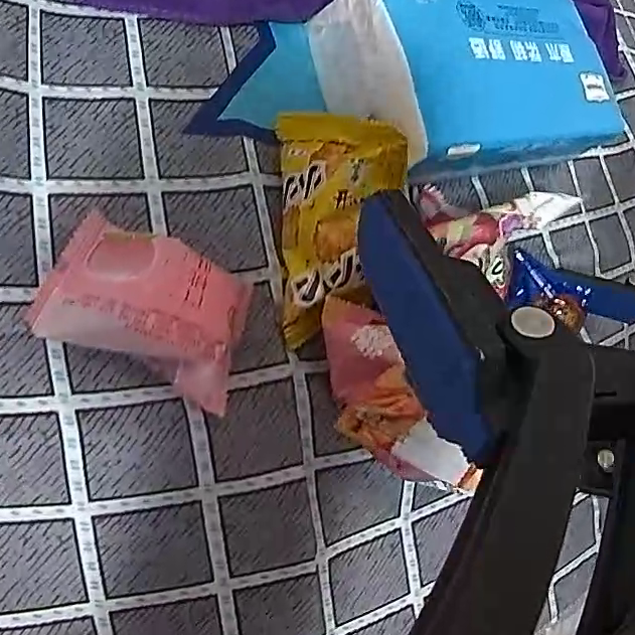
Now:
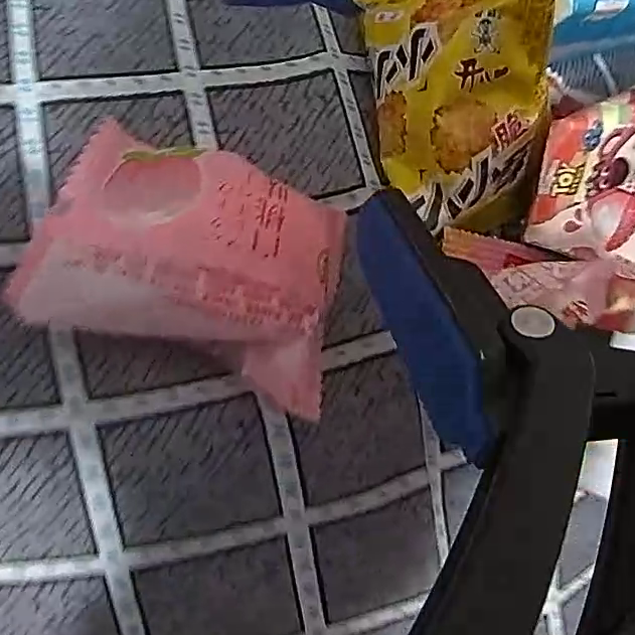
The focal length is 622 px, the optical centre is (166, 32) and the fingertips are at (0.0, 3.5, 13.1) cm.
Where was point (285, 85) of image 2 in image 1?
[217, 193]
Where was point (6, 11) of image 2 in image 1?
[27, 128]
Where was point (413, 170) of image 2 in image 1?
[301, 259]
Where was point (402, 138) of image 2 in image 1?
[295, 237]
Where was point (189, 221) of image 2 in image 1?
[145, 280]
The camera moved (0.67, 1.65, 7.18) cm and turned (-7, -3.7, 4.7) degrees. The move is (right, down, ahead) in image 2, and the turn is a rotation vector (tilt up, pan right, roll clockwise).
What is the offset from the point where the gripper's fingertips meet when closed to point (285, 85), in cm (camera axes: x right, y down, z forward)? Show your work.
Match in image 1: (217, 193)
Lens distortion: too large to triangulate
Depth: about 16.4 cm
Right of the camera = (x - centre x) * depth / focal length = (285 - 166) * 16.4 / 622 = 3.1 cm
Down from the camera = (y - centre y) * depth / focal length = (85 - 32) * 16.4 / 622 = 1.4 cm
From the fingertips = (right, down, depth) - fingertips = (3.1, 1.4, 16.4) - (0.0, 3.5, 13.1) = (3.1, -2.1, 3.3) cm
Between the fingers? no
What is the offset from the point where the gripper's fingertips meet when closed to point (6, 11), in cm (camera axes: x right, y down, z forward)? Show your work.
Match in image 1: (27, 128)
Lens distortion: small
Without the rotation = (27, 128) rotated by (7, 3.7, -4.7) degrees = (75, 60)
Shift in x = 75 - 6 = 69 px
Pixels from centre = 75 - 166 = -91 px
Depth = (focal length * move right - pixels from centre * move ahead) / shift = (622 * 0.67 - (-91) * 7.18) / 69 = (416.74 - (-653.38)) / 69 = 1070.12 / 69 = 15.5 cm
Right of the camera = (x - centre x) * depth / focal length = (6 - 166) * 15.5 / 622 = -4.0 cm
Down from the camera = (y - centre y) * depth / focal length = (11 - 32) * 15.5 / 622 = -0.5 cm
From the fingertips = (right, down, depth) - fingertips = (-4.0, -0.5, 15.5) - (0.0, 3.5, 13.1) = (-4.0, -4.0, 2.4) cm
Between the fingers? no
